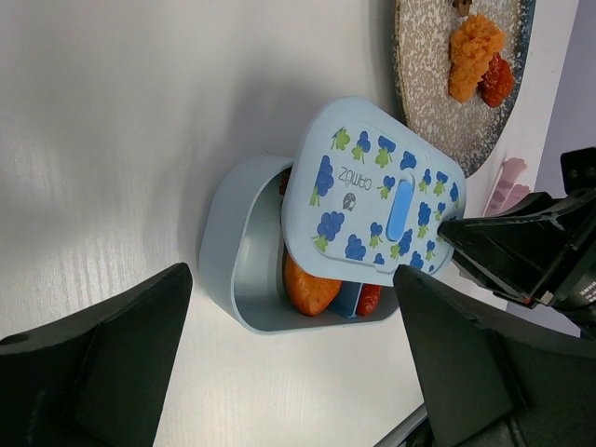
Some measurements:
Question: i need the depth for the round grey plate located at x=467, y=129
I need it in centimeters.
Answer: Maybe 38.8cm.

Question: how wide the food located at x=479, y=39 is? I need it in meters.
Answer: Best guess: 0.039m.

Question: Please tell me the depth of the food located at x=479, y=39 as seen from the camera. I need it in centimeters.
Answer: Close to 30.3cm.

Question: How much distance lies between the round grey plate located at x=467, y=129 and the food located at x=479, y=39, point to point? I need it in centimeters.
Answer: Around 10.5cm.

